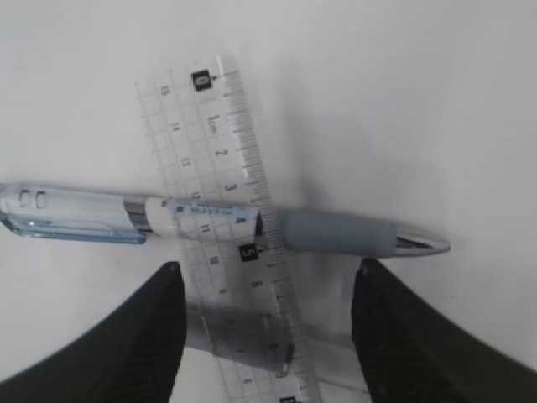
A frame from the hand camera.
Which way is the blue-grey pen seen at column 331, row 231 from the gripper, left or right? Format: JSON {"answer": "right"}
